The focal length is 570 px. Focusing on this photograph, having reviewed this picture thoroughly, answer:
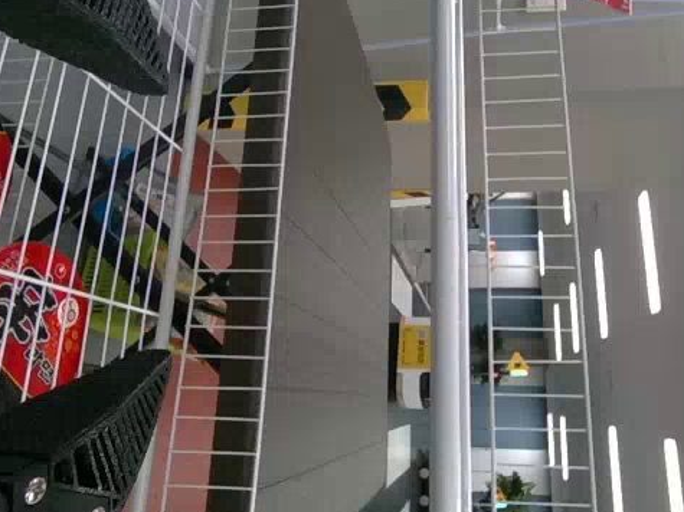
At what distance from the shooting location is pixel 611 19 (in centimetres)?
151.2

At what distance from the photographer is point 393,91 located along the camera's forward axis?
1.71 meters

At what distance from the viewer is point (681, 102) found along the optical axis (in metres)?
1.53

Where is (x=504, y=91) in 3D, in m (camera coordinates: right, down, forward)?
(0.482, -0.491, 1.625)

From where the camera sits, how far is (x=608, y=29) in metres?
1.57

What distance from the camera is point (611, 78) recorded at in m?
1.54

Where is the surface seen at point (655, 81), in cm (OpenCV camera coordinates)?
(88.9, -49.7, 150.9)

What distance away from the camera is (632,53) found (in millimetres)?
1539

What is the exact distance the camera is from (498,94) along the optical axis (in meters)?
1.63

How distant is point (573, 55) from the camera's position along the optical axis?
158.2cm

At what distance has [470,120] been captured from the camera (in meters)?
1.72
